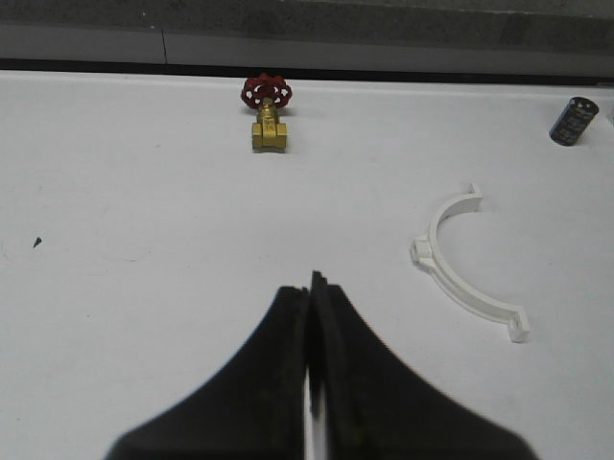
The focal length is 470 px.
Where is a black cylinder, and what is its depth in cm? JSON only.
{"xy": [580, 110], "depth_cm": 48.8}
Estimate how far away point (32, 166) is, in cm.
42.2
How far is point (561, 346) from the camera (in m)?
0.360
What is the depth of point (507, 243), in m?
0.420
